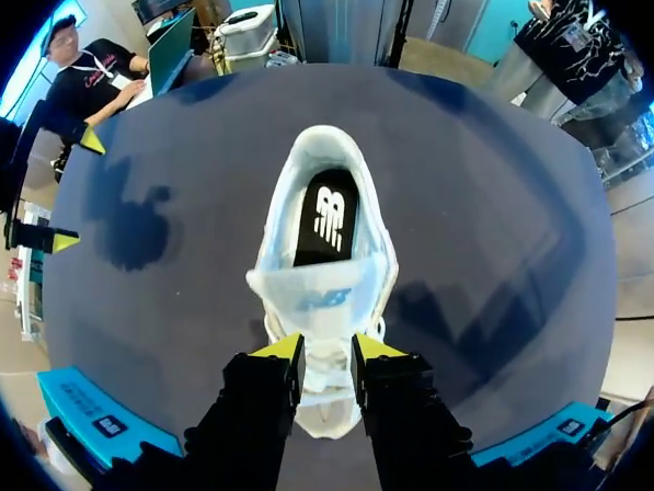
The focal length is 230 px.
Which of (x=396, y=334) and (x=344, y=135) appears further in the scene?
(x=396, y=334)

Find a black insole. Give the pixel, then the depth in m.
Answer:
(328, 212), 0.221 m

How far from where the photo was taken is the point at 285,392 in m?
0.070

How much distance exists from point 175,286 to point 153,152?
247mm

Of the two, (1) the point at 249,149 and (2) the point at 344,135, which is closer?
(2) the point at 344,135

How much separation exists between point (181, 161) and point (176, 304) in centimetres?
21.3

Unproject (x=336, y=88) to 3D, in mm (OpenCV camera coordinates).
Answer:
(15, -249, 306)

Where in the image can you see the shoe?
(325,262)

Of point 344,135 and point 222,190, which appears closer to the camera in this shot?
point 344,135

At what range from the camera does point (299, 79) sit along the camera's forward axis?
0.313 meters

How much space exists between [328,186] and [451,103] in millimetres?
291

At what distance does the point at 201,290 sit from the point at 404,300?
9.59 inches

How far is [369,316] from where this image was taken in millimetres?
143

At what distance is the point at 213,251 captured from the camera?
10.35 inches

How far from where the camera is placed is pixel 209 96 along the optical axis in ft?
1.043

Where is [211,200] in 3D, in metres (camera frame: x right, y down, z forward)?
(-0.152, -0.060, 0.276)

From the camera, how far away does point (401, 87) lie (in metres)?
0.305

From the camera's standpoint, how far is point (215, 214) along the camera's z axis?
27.2 cm

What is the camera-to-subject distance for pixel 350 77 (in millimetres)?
311
